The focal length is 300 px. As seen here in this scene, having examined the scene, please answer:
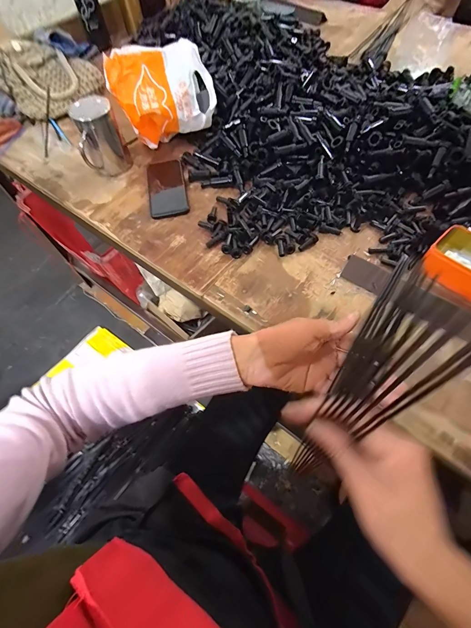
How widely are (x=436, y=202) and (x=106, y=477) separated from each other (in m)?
1.127

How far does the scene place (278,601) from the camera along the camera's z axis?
385 millimetres

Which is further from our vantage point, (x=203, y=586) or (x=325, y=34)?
(x=325, y=34)

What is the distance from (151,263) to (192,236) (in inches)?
3.53

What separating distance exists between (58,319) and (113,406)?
4.275ft

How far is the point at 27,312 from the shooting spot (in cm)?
141.5

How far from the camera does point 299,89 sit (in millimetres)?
638

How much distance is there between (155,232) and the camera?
55.6 cm

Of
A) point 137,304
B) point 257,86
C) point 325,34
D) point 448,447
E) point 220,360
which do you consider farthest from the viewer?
point 137,304

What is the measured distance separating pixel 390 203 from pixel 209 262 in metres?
0.340

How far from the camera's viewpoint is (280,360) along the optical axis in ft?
0.958

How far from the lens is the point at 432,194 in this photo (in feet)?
1.755

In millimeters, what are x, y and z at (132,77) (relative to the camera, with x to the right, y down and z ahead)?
(-197, -454, 573)

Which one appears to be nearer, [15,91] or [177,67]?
[177,67]

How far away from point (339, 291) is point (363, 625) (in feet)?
1.377

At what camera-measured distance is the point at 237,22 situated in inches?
31.05

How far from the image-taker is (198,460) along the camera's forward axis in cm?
48.9

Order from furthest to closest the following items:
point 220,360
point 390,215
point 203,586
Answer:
point 390,215 > point 203,586 > point 220,360

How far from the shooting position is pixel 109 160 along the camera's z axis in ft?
2.070

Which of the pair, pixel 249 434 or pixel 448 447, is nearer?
pixel 448 447

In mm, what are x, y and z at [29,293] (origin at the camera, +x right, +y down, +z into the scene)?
(-991, -99, 1437)

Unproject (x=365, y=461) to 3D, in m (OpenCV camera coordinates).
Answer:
(0.100, 0.114, 0.229)

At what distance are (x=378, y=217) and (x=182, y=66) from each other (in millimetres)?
463
